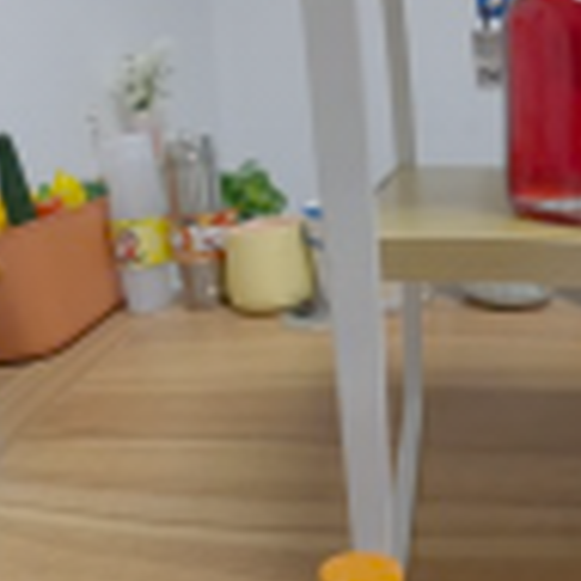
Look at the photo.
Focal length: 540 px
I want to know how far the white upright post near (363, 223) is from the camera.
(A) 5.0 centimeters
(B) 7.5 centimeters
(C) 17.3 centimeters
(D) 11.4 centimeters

D

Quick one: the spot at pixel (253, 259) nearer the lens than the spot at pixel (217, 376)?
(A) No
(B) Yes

A

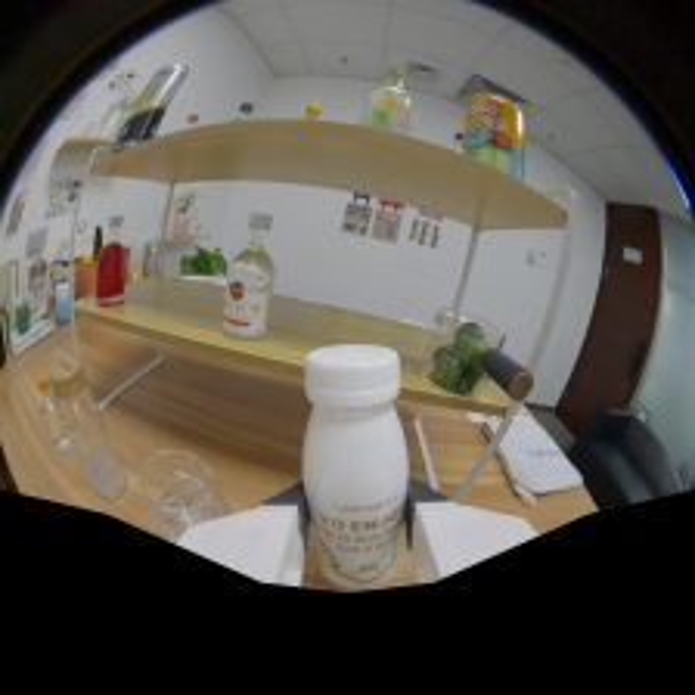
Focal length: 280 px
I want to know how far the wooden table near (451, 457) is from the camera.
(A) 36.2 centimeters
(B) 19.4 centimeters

A

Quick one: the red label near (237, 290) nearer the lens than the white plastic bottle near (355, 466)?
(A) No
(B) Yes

A

